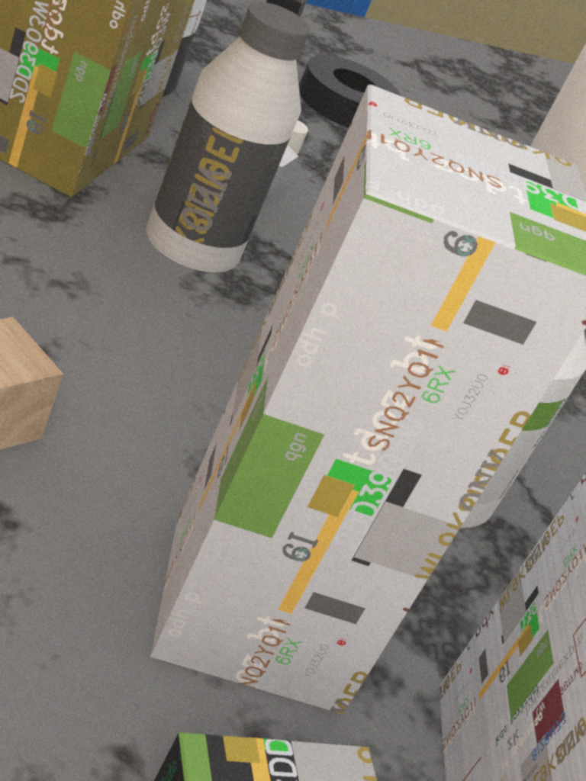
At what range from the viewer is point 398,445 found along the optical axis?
14.44 inches

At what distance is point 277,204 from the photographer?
711mm

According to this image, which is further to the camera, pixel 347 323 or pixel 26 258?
pixel 26 258

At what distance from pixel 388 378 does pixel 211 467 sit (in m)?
0.10

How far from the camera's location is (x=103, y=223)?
2.061 ft

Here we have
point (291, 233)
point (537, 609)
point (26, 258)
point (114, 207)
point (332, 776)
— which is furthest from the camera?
point (291, 233)

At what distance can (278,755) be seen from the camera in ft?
1.24

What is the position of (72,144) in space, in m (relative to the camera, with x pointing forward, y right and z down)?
(0.620, -0.109, -0.121)

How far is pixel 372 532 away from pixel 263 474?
40 mm

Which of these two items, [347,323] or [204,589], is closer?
[347,323]

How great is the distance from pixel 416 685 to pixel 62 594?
5.25 inches

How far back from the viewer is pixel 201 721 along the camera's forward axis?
0.41 meters

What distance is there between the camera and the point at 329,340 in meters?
0.35

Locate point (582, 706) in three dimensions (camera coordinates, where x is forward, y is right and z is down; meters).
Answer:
(0.355, 0.082, 0.089)

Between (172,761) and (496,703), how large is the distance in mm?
110

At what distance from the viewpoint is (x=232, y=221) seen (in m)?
0.61

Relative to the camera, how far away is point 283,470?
1.229 ft

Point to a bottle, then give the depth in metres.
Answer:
(230, 143), 0.585 metres
